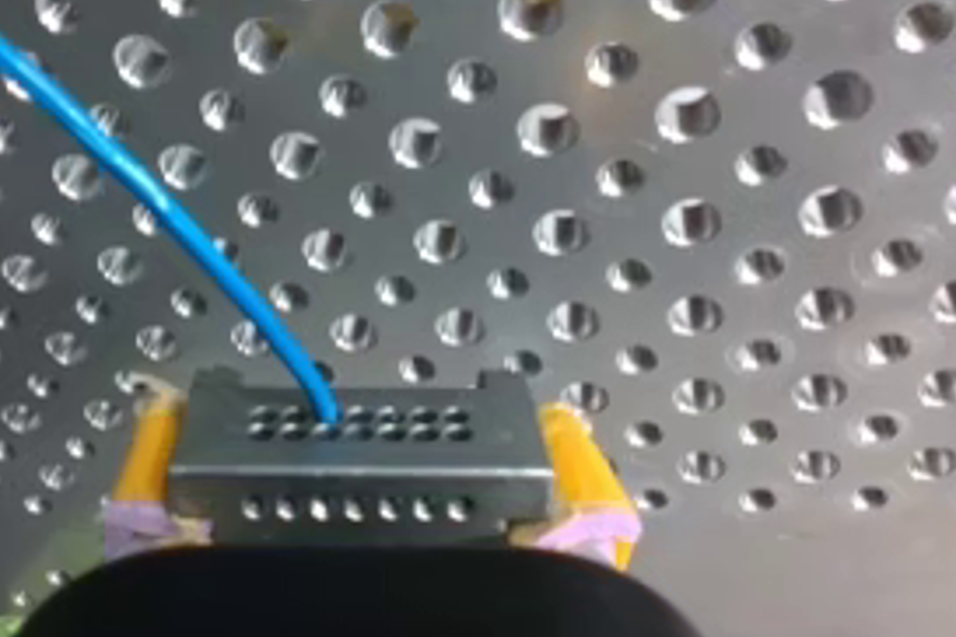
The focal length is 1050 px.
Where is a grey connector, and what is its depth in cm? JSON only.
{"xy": [365, 481], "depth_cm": 12.0}
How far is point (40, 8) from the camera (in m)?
0.161
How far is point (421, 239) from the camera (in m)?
0.180
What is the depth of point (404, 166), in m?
0.168
